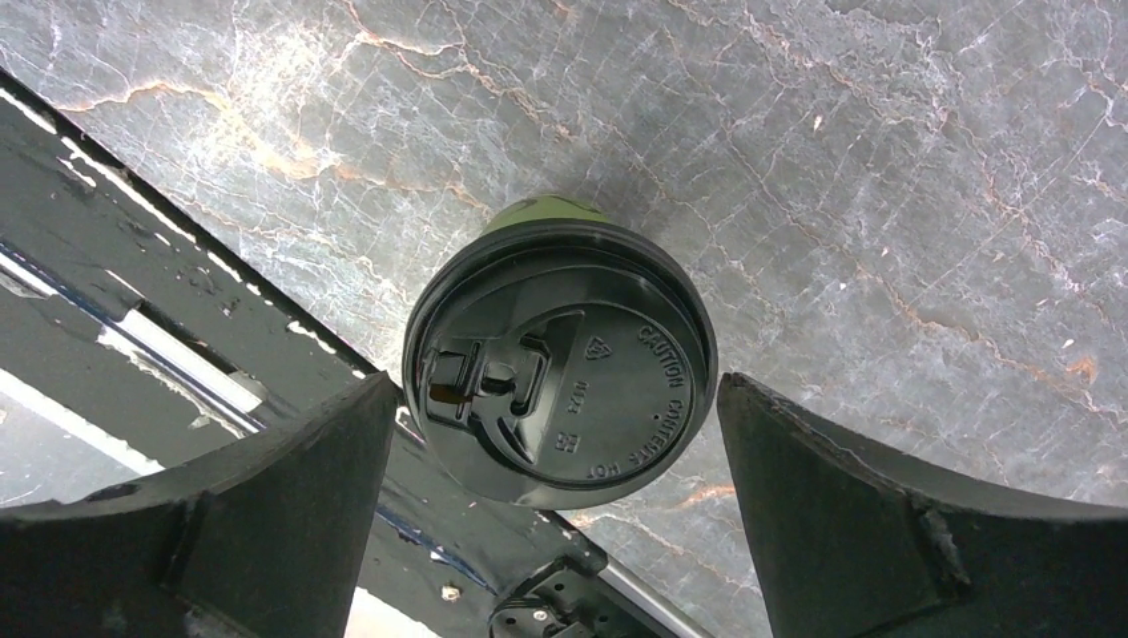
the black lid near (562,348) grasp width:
86 mm.
